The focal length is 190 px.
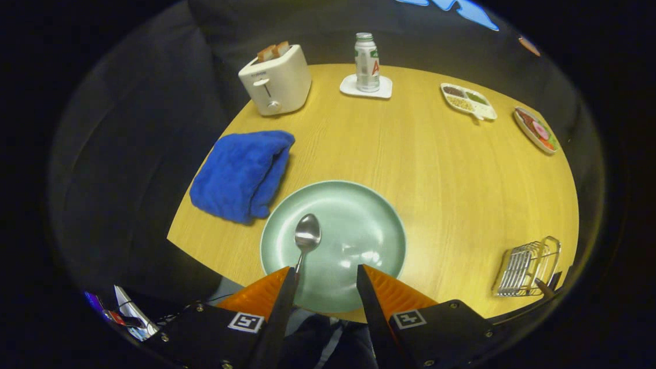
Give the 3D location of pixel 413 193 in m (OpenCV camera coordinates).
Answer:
(0.137, 0.014, 0.283)

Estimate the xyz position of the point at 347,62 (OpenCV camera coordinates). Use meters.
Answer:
(0.078, -0.565, 0.612)

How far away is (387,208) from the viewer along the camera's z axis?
0.254m

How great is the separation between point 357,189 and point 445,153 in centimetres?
20.8

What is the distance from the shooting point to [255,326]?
5.3cm

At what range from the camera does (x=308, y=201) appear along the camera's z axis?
288 millimetres

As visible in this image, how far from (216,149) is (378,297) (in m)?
0.365

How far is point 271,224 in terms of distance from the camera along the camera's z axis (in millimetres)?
262

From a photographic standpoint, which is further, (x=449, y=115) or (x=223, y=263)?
(x=449, y=115)

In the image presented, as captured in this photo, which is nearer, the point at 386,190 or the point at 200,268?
the point at 386,190

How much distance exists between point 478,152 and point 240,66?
99.7 centimetres

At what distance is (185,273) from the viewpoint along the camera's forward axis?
1.983ft

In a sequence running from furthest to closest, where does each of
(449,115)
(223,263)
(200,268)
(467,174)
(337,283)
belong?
(200,268) → (449,115) → (467,174) → (223,263) → (337,283)

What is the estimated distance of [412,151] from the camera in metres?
0.332

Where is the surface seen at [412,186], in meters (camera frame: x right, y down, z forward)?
(0.137, 0.003, 0.289)

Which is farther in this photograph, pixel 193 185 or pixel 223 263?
pixel 193 185

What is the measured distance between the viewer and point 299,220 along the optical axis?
0.272 meters

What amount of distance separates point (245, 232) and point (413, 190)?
11.26 inches

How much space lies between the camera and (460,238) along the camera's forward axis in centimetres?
22.3

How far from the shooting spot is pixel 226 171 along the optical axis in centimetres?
28.2

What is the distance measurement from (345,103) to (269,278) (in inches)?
18.48

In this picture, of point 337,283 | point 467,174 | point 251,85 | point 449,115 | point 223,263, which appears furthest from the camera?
point 449,115

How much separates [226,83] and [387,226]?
3.454ft
